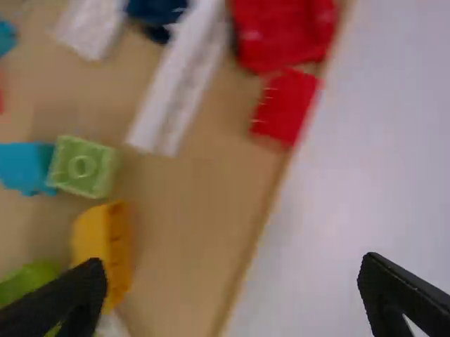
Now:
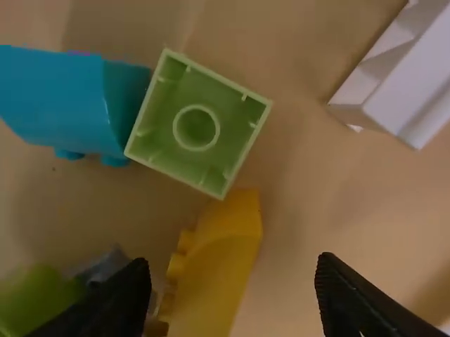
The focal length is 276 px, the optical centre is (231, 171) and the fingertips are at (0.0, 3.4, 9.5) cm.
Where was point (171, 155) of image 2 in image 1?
[75, 183]
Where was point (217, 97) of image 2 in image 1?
[91, 152]
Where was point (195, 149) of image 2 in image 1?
[80, 176]
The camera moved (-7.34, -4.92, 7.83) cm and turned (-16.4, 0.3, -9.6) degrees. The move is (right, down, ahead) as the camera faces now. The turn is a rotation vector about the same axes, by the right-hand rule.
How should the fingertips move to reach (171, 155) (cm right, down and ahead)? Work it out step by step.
In image 1: (75, 183)
Lens distortion: small
Corrected for the turn = (75, 183) rotated by (16.4, -0.3, 9.6) degrees = (73, 75)
Parallax in x = 73 - 171 = -98 px
Pixels from centre = 73 - 231 = -158 px
Depth = (focal length * move right - pixels from centre * move ahead) / parallax = (276 * (-7.34) - (-158) * 7.83) / (-98) = (-2025.84 - (-1237.14)) / (-98) = -788.7 / (-98) = 8.0 cm
Right of the camera = (x - centre x) * depth / focal length = (171 - 231) * 8.0 / 276 = -1.7 cm
Down from the camera = (y - centre y) * depth / focal length = (155 - 171) * 8.0 / 276 = -0.5 cm
From the fingertips = (right, down, depth) - fingertips = (-1.7, -0.5, 8.0) - (0.0, 3.4, 9.5) = (-1.7, -3.9, -1.5) cm
Would the fingertips close on that exact spot? no
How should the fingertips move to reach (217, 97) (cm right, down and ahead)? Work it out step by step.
In image 1: (91, 152)
Lens distortion: small
Corrected for the turn = (91, 152) rotated by (16.4, -0.3, 9.6) degrees = (91, 43)
Parallax in x = 91 - 217 = -126 px
Pixels from centre = 91 - 231 = -140 px
Depth = (focal length * move right - pixels from centre * move ahead) / parallax = (276 * (-7.34) - (-140) * 7.83) / (-126) = (-2025.84 - (-1096.2)) / (-126) = -929.64 / (-126) = 7.4 cm
Right of the camera = (x - centre x) * depth / focal length = (217 - 231) * 7.4 / 276 = -0.4 cm
Down from the camera = (y - centre y) * depth / focal length = (97 - 171) * 7.4 / 276 = -2.0 cm
From the fingertips = (right, down, depth) - fingertips = (-0.4, -2.0, 7.4) - (0.0, 3.4, 9.5) = (-0.4, -5.4, -2.1) cm
Would the fingertips close on that exact spot? no
